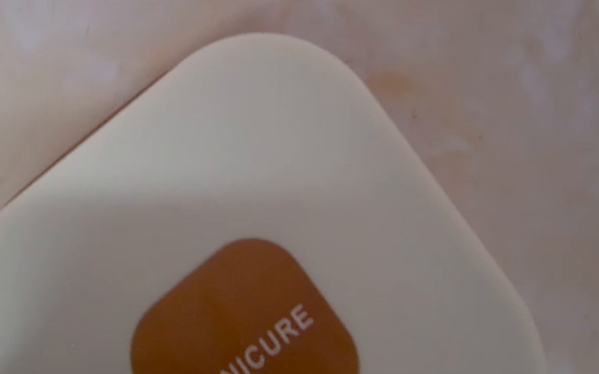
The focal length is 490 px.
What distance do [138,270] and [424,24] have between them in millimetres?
104

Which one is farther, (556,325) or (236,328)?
(556,325)

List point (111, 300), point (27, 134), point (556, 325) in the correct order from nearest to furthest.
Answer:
point (111, 300) → point (27, 134) → point (556, 325)

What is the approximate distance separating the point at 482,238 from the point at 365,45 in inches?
2.29

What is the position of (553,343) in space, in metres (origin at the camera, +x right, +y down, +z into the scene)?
(0.064, 0.039, 0.154)

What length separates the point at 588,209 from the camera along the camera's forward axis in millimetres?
161

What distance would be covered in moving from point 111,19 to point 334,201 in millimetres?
74

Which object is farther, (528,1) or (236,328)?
(528,1)

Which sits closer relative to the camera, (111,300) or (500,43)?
(111,300)

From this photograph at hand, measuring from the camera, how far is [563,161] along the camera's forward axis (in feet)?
0.527

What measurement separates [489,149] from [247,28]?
0.073 meters

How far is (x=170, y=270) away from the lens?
9.9cm

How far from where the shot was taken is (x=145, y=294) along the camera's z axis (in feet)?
0.317

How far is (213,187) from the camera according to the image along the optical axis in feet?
0.338

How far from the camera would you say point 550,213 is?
6.22 inches

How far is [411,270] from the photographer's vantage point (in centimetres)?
11.4

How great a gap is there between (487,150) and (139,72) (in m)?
0.097

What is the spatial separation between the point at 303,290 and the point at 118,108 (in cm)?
6.5

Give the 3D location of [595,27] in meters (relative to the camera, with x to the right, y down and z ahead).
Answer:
(0.079, -0.042, 0.168)

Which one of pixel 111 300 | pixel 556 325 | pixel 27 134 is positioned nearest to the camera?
pixel 111 300

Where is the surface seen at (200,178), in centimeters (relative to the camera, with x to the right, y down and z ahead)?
(-2.1, -0.2, 10.2)

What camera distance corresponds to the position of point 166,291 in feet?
0.322

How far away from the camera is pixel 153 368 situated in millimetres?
96
